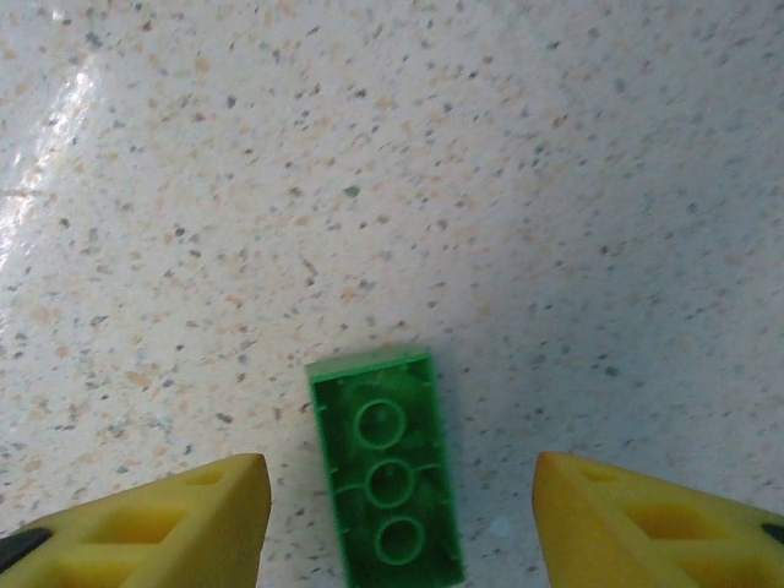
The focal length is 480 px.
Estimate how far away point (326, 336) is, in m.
0.138
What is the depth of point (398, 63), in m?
0.138
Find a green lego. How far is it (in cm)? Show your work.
Position in the image: (374, 398)
Edge pixels: (328, 483), (446, 462)
Apparent span = √((446 − 328)² + (483 − 462)²) = 120 px
Physical span ≈ 3.2 cm
Depth = focal length × physical span / apparent span = 480 × 3.2 / 120 = 12.8 cm
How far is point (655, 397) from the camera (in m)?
0.167
